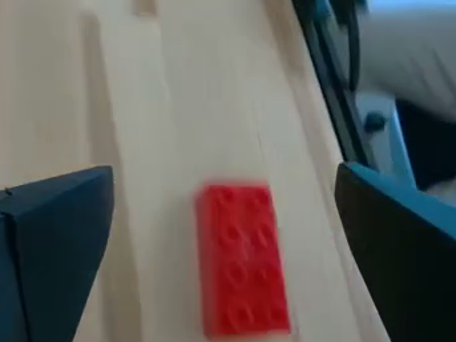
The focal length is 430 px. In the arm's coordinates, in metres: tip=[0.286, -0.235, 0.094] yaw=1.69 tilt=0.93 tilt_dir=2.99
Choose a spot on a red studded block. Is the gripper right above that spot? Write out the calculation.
Red studded block: at (242, 286)
Spot straight below the gripper: (137, 259)
Gap right in the picture ≈ 0.041 m
Gap up in the picture ≈ -0.013 m
Picture right, in the arm's axes = (cos(yaw), sin(yaw)) = (cos(1.69), sin(1.69)) = (-0.119, 0.993)
Picture up, in the arm's axes = (-sin(yaw), cos(yaw)) = (-0.993, -0.119)
Move = gap right × picture right + gap up × picture up = 0.041 × (-0.119, 0.993) + (-0.013) × (-0.993, -0.119) = (0.008, 0.042) m
Goal = tip + move = (0.286, -0.235) + (0.008, 0.042) = (0.294, -0.193) m
Length of the move = √(0.008² + 0.042²) = 0.043 m
Lined up (within 0.02 m)? 0.043 ≥ 0.02, so no
